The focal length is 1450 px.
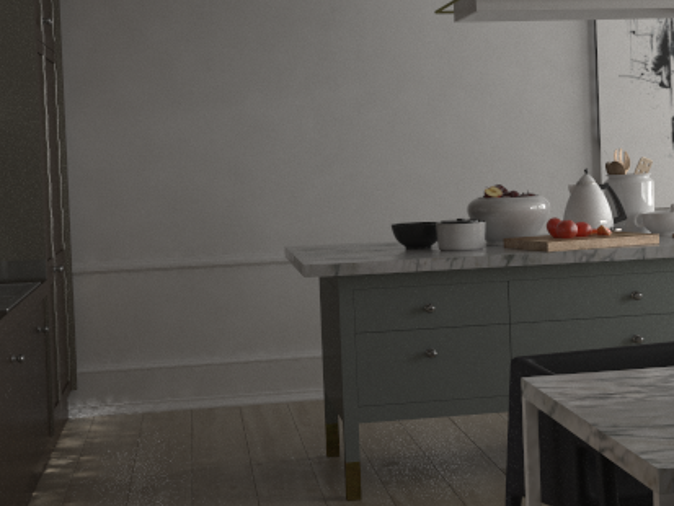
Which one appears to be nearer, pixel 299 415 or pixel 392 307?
pixel 392 307

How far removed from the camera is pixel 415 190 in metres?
6.23

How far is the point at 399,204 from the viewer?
6229 millimetres

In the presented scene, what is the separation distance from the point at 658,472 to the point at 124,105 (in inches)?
172

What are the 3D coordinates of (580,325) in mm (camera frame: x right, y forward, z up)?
(749, 4427, -225)

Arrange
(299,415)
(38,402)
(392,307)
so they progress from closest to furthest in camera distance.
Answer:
1. (392,307)
2. (38,402)
3. (299,415)

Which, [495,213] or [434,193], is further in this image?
[434,193]

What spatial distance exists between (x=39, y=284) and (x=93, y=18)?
1582 millimetres

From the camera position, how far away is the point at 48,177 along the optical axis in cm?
552

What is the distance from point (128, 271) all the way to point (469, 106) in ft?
5.23

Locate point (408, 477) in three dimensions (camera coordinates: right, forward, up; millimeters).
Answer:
(232, 4659, -716)

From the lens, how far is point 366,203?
6.21 m

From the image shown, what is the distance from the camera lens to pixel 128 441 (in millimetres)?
5537

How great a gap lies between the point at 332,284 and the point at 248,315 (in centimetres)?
169

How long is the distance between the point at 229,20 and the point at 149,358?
1445 mm

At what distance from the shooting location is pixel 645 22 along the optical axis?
624cm

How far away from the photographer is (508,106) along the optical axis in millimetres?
6248

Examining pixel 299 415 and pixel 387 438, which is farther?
pixel 299 415

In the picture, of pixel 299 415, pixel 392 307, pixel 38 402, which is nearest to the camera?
pixel 392 307

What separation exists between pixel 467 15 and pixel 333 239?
5.51 ft

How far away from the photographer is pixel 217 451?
525 centimetres

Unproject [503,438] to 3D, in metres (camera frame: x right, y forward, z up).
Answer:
(0.60, 5.18, -0.66)

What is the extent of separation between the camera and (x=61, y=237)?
601 centimetres
